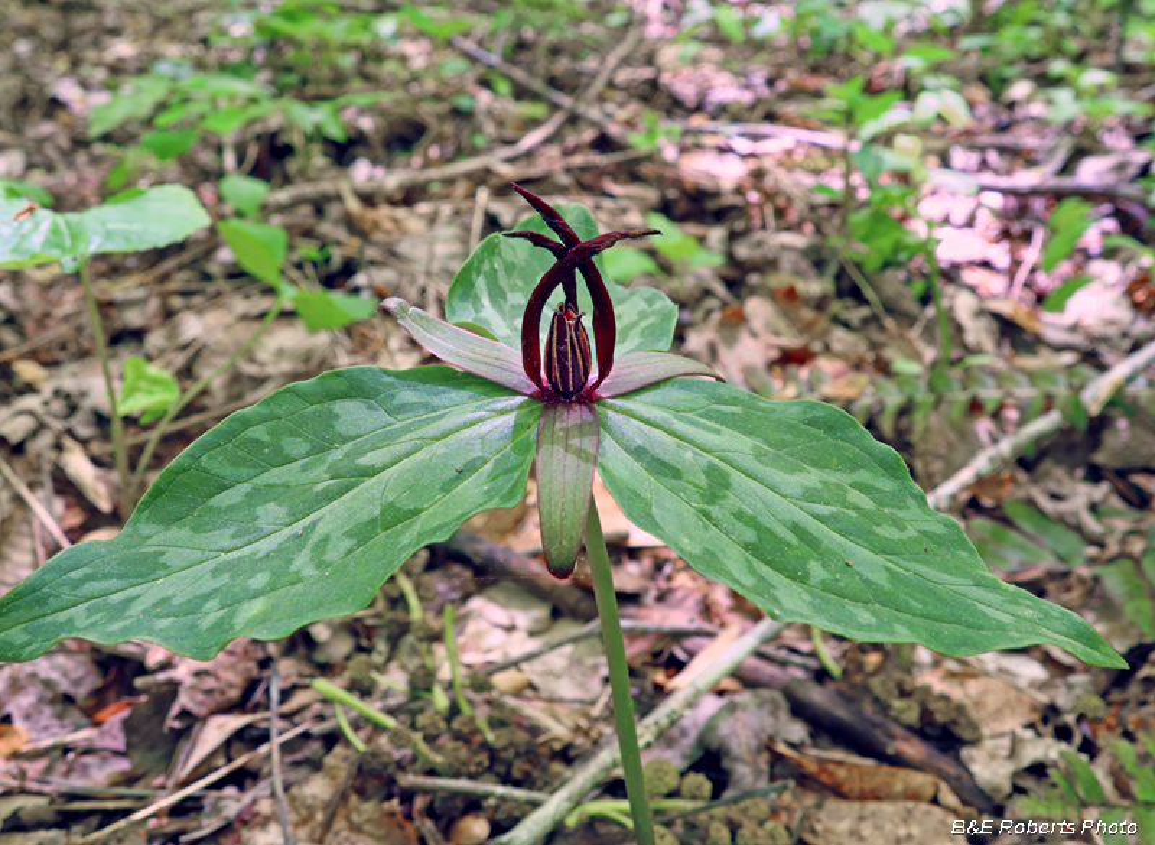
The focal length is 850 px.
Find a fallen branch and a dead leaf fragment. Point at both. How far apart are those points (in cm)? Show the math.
Fallen branch: pixel (856, 724), depth ~ 24.2 cm
Dead leaf fragment: pixel (865, 777), depth ~ 23.1 cm
Gap across the image ~ 1.1 cm
Depth gap = 24.2 - 23.1 = 1.1 cm
Total distance = sqrt(gap across the image**2 + depth gap**2) = sqrt(1.1**2 + 1.1**2) = 1.6 cm
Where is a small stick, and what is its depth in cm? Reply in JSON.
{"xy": [472, 787], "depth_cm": 21.9}
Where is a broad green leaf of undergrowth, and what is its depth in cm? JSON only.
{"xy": [814, 522], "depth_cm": 15.1}
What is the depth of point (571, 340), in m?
0.156
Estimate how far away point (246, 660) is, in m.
0.262
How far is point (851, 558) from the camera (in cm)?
14.7
